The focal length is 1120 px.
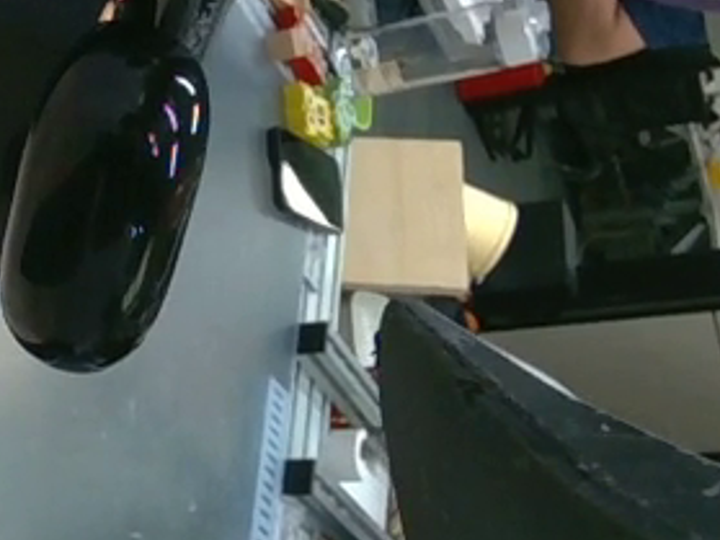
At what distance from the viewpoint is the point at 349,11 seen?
3.766 ft

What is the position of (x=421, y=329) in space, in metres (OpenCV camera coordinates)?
(0.007, 0.007, 0.138)

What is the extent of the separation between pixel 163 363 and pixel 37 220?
60.8cm

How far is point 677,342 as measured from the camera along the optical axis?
14.717 feet

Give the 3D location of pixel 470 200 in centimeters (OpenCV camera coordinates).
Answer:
(28.1, -19.3, 314.5)

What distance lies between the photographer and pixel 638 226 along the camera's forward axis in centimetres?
626.8

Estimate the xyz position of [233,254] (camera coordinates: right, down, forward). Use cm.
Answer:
(-9.8, -1.2, 86.0)

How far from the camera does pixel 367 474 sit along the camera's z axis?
1.03 metres

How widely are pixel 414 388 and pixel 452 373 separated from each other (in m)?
0.01

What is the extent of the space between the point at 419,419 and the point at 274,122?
2.821ft

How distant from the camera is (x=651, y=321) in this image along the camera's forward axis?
4.47 m

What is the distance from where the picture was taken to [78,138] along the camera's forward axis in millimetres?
136

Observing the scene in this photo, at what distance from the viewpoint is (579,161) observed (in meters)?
6.35

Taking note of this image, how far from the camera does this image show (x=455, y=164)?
9.583 ft

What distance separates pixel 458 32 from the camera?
4.033 feet

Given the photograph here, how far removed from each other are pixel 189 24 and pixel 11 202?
0.118 feet

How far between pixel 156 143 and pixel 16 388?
479mm
